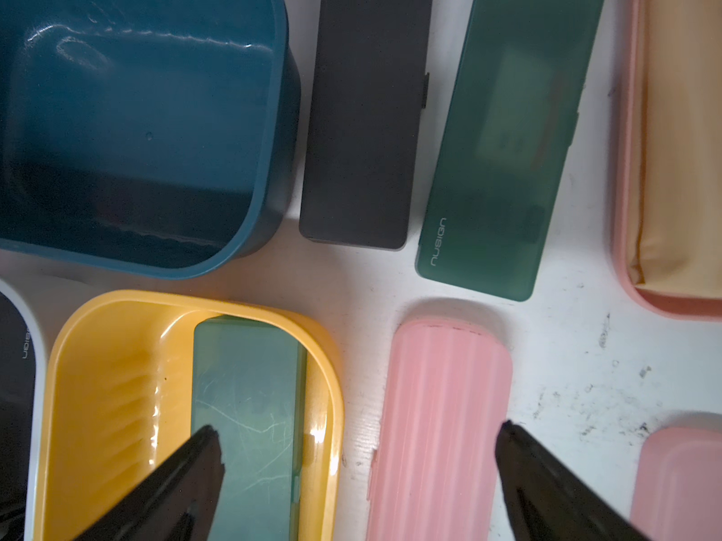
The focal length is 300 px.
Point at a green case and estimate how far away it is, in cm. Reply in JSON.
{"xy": [499, 155], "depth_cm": 17.8}
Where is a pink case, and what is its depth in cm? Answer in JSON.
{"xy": [438, 421], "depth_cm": 19.6}
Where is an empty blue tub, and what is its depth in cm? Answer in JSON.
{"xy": [110, 116], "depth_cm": 22.2}
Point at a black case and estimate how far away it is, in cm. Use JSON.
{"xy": [363, 126], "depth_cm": 18.3}
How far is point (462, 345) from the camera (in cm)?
18.7
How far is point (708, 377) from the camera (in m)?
0.190
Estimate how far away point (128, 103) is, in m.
0.221
